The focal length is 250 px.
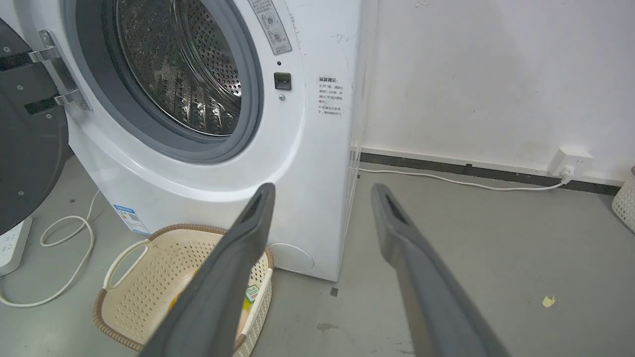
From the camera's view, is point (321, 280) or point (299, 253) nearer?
point (299, 253)

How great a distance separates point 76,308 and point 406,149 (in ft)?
3.48

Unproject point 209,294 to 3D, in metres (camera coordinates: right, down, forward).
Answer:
(-0.027, 0.031, 0.061)

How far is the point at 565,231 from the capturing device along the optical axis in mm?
689

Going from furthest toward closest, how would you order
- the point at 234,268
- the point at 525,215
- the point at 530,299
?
the point at 525,215 > the point at 530,299 > the point at 234,268

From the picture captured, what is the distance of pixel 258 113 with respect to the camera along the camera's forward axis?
1.194 feet

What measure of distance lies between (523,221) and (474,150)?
0.875 ft

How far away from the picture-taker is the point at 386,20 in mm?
677

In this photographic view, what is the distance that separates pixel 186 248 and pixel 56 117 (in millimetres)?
357

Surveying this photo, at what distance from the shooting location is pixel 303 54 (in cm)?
27.5

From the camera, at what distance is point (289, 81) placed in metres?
0.32

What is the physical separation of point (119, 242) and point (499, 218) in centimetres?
114.8

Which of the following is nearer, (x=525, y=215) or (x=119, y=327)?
(x=119, y=327)

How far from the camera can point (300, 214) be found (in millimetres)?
443

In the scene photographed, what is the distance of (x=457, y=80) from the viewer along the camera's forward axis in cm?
71.9

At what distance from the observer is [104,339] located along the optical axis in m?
0.50

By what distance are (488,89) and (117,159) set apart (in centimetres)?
98.1

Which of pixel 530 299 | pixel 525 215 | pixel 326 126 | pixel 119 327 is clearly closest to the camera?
pixel 326 126

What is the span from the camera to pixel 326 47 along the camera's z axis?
26.5cm

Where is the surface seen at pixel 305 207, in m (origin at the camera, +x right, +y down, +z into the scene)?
(-0.020, 0.056, 0.428)

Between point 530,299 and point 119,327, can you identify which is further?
point 530,299

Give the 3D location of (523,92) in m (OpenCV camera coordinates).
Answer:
(0.607, -0.242, 0.691)

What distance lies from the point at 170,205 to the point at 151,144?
0.15m
